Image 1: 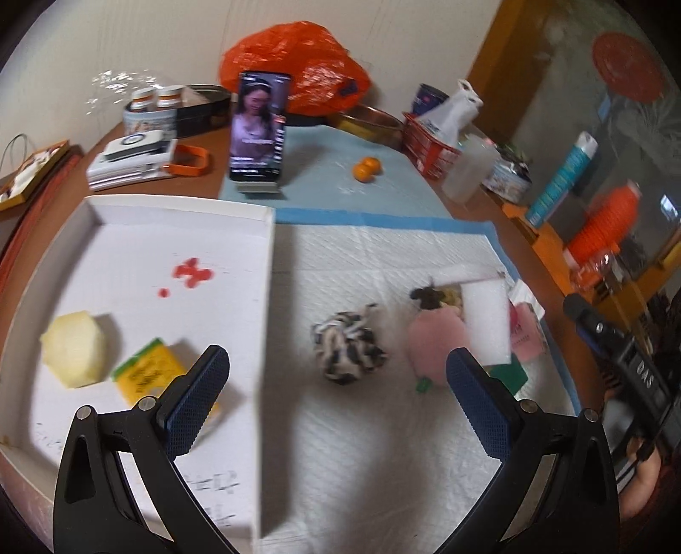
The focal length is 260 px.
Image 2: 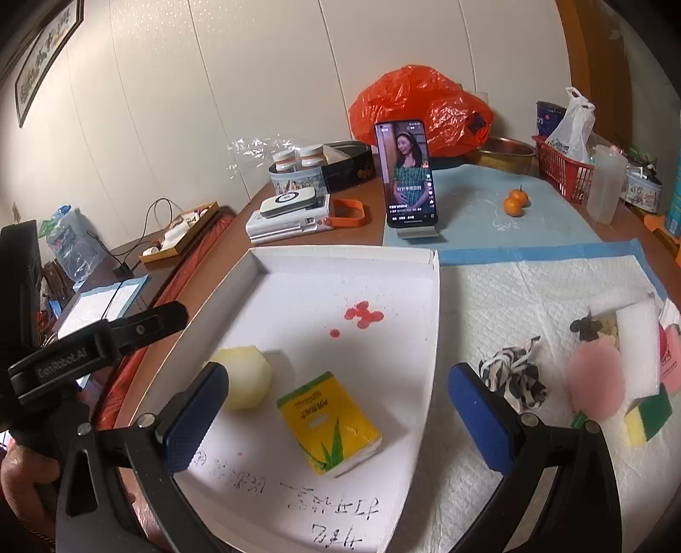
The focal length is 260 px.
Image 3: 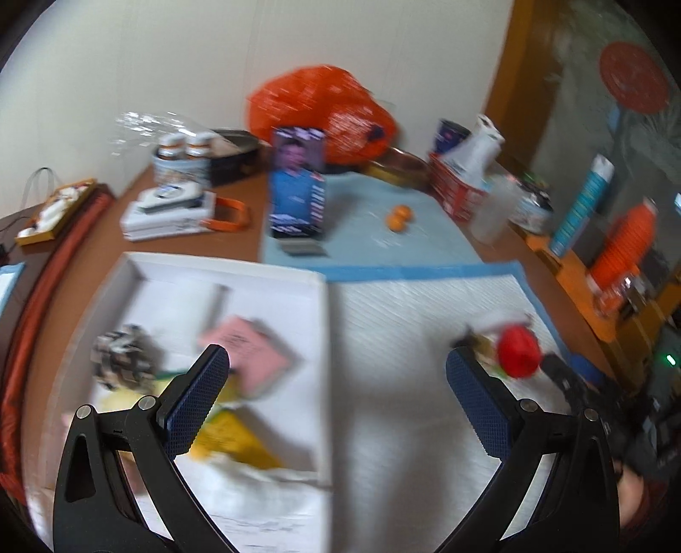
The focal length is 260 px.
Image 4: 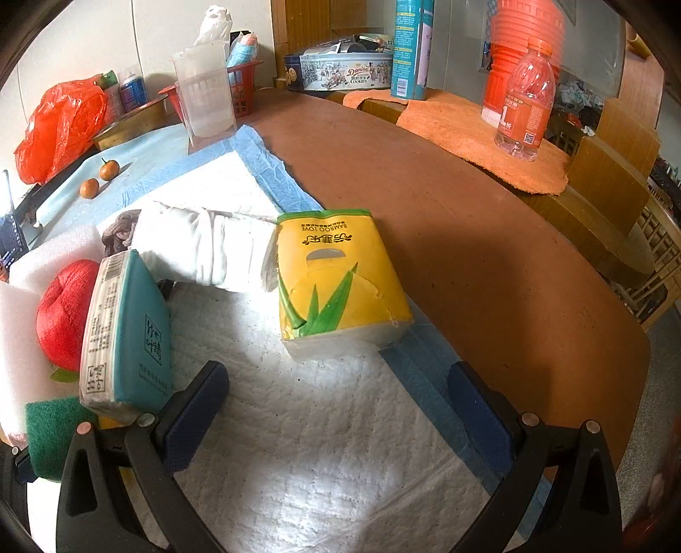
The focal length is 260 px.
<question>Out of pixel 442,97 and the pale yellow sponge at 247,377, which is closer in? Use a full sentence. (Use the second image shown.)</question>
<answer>Measured from the camera, the closer of pixel 442,97 and the pale yellow sponge at 247,377 is the pale yellow sponge at 247,377.</answer>
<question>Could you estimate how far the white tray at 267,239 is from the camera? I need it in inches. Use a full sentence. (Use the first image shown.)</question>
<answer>The white tray at 267,239 sits 9.3 inches from the camera.</answer>
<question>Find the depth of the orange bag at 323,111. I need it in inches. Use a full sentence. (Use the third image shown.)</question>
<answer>The distance between the lens and the orange bag at 323,111 is 17.6 inches.</answer>
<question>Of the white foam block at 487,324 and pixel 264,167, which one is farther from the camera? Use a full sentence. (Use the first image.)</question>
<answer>Depth comparison of pixel 264,167 and the white foam block at 487,324: the farther is pixel 264,167.</answer>
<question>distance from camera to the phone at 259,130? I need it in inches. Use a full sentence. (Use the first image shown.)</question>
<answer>From the lens, the phone at 259,130 is about 11.8 inches away.</answer>
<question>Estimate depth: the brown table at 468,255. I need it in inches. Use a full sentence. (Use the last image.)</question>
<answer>As far as I can tell, the brown table at 468,255 is 6.2 inches from the camera.</answer>
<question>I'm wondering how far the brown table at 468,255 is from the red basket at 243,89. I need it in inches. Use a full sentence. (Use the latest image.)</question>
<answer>Going straight from the red basket at 243,89 to the brown table at 468,255 covers 16.3 inches.</answer>
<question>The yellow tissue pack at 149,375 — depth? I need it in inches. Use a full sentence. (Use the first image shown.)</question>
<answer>The z-distance from the camera to the yellow tissue pack at 149,375 is 5.4 inches.</answer>
